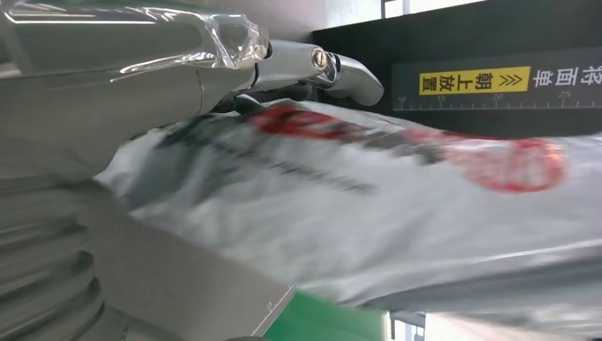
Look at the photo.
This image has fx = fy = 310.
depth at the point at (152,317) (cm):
20.5
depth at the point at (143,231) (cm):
19.7
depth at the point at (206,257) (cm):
24.4
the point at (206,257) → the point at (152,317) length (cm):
5.5
